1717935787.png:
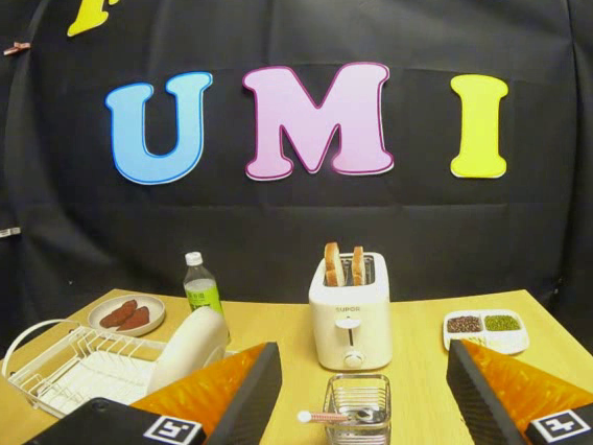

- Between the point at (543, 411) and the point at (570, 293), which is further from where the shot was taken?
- the point at (570, 293)
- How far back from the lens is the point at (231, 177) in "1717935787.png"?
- 80.8 cm
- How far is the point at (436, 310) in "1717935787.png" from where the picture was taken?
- 65.6 cm
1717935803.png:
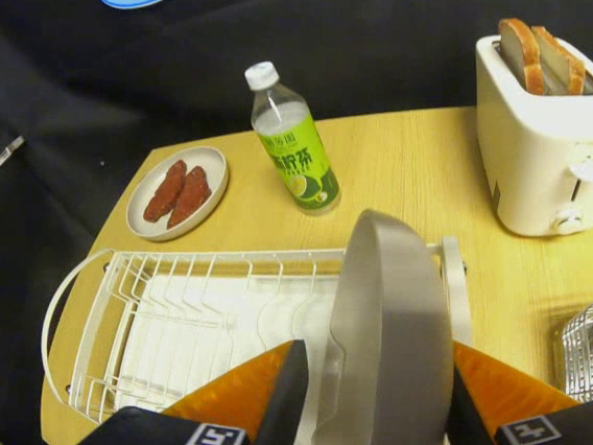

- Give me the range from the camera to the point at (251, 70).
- 28.8 cm
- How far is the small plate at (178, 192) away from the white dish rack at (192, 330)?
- 25.8 cm
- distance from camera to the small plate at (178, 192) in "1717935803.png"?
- 52.2 cm
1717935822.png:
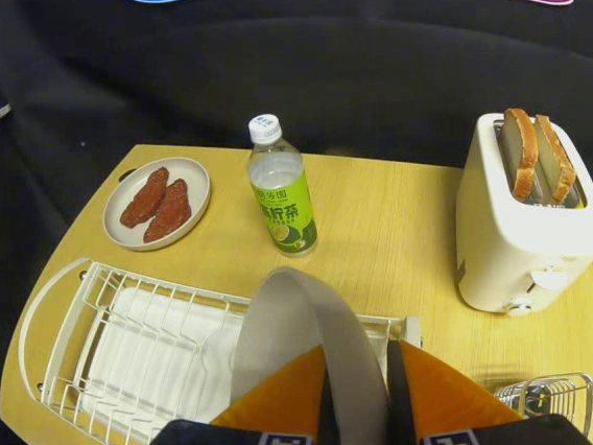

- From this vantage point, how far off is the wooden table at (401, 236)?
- 43.7 cm
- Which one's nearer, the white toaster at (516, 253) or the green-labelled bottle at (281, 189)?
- the white toaster
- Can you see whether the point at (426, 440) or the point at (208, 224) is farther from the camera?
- the point at (208, 224)
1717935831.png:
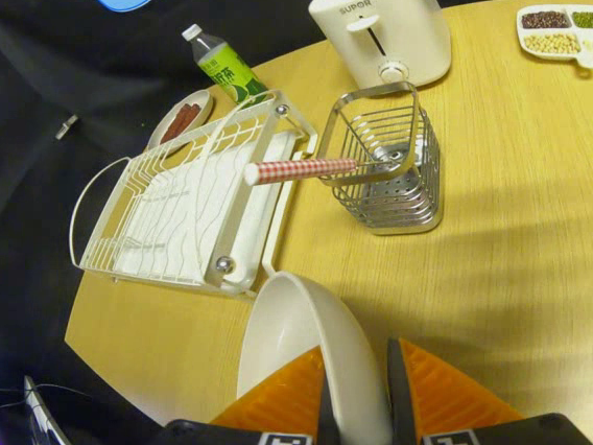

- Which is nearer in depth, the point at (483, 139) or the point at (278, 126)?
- the point at (483, 139)
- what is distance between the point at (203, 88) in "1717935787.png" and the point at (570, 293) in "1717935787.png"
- 122.8 cm
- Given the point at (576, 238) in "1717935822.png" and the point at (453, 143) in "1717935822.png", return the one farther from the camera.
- the point at (453, 143) in "1717935822.png"
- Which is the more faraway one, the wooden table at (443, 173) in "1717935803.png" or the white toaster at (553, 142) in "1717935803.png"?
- the wooden table
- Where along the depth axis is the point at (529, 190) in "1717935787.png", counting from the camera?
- 73.8 cm
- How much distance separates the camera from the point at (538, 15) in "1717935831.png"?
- 29.1 cm
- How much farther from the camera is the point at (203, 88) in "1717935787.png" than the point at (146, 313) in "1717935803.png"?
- 36.1 cm
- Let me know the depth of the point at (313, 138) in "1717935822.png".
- 60.8 cm
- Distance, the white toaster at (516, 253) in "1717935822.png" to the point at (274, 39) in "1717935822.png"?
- 46.8 cm
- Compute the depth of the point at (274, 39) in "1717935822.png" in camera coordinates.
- 45.2 cm
